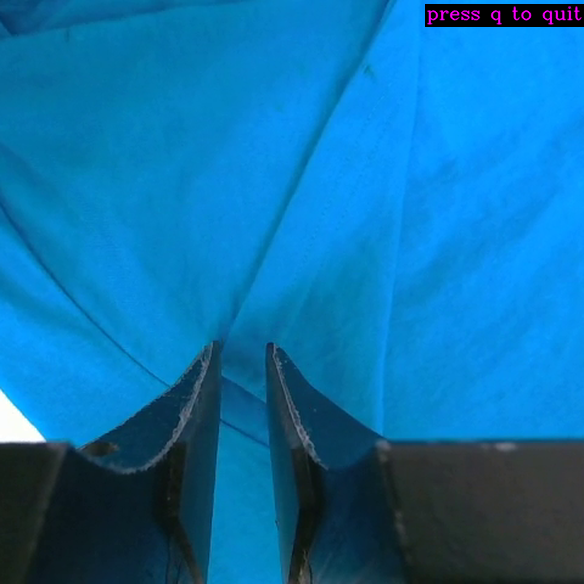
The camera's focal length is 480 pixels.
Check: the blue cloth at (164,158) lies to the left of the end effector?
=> Yes.
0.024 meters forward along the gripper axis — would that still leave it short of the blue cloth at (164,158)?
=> Yes.
